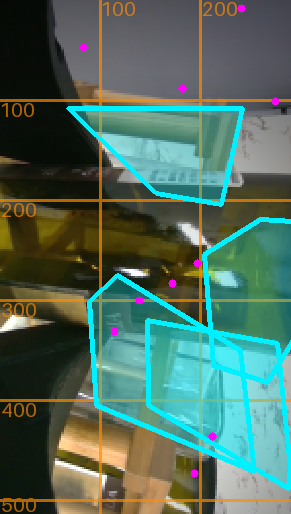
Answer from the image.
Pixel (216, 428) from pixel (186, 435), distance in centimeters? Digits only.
2.3
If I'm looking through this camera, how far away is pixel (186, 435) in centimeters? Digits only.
17.2
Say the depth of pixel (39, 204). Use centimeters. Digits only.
8.8
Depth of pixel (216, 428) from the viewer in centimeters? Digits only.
16.1
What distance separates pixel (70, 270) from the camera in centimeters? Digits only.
8.8
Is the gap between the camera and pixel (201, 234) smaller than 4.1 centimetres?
no
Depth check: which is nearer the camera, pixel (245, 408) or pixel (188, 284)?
pixel (188, 284)
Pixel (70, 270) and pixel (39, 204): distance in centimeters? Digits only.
2.4
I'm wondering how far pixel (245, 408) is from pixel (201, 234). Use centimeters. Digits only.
30.9
